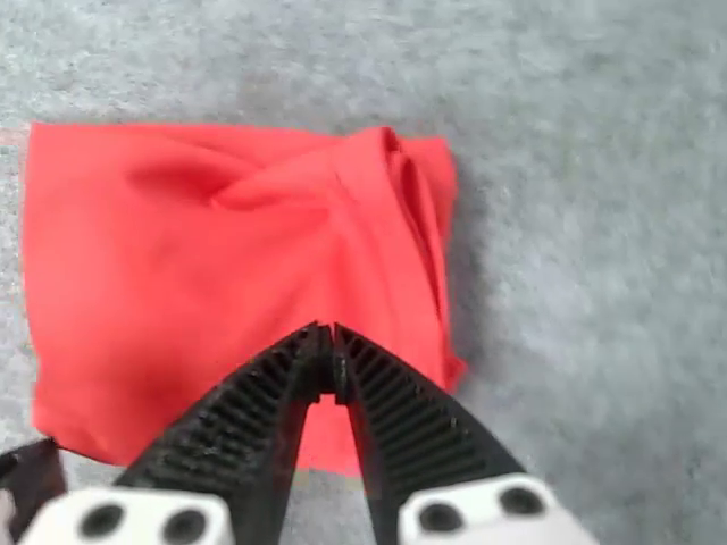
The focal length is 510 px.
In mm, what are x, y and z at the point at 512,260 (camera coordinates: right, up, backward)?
(64, 2, -210)

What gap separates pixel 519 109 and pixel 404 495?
0.532ft

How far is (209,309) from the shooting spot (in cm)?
21.2

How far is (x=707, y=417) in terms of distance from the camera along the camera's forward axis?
0.693ft

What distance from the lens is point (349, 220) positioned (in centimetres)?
20.7

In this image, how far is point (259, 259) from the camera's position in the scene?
0.212 meters

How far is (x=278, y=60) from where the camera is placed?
0.207 meters

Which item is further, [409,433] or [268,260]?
[268,260]

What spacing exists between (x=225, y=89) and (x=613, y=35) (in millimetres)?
151

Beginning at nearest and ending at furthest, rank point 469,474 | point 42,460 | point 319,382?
point 469,474 → point 319,382 → point 42,460

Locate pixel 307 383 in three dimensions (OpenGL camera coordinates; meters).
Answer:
(-0.011, -0.027, -0.118)

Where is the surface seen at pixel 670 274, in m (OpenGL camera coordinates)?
(0.123, -0.004, -0.204)

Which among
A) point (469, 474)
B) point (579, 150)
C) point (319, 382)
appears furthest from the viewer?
point (579, 150)

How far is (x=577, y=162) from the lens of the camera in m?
0.201

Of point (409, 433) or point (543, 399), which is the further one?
point (543, 399)

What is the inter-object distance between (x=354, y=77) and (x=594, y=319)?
0.137 meters

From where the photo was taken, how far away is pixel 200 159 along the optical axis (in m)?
0.205

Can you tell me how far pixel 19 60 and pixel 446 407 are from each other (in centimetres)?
23.1

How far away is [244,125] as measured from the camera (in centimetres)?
21.3

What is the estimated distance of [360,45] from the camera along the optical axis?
0.203 m

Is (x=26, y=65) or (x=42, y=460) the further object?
(x=26, y=65)

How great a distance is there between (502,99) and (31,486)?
0.691 ft

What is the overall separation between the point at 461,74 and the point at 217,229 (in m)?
0.115
